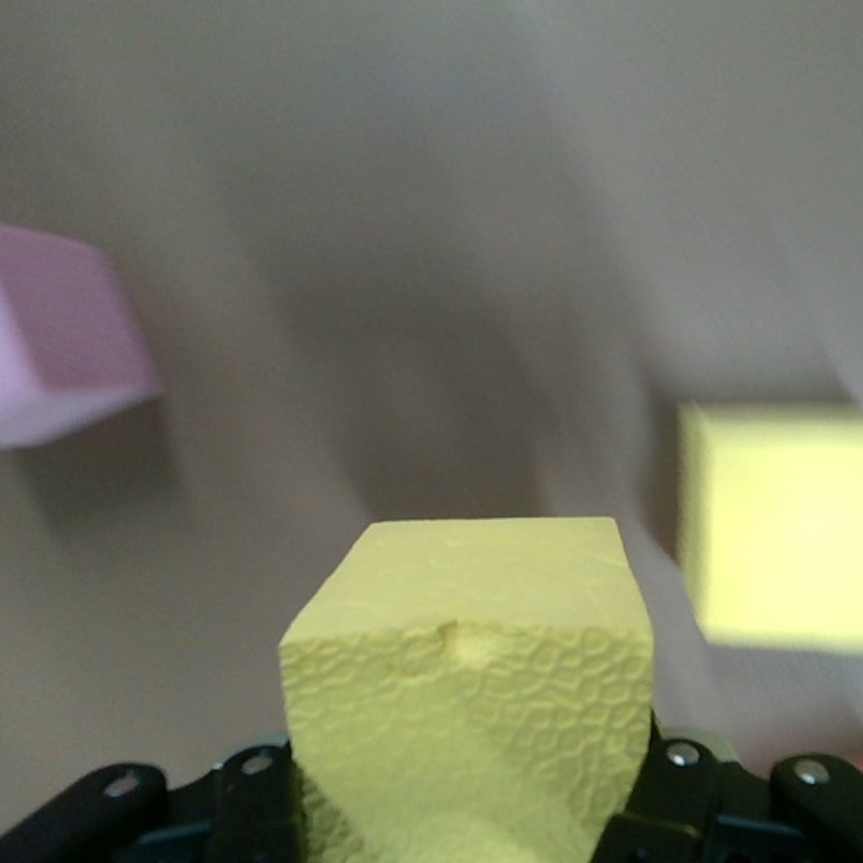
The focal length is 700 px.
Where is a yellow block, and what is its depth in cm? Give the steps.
Location: (466, 669)
Edge pixels: (284, 690), (649, 690)
Size in the image = 649 - 284 = 365 px
Real size ≈ 5.7 cm
Distance = focal length * real size / size in the image = 700 * 5.7 / 365 = 10.9 cm
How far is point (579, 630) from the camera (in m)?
0.11
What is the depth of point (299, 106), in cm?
25.5
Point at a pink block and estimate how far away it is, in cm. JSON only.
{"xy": [54, 358], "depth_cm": 22.5}
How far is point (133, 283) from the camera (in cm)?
27.0
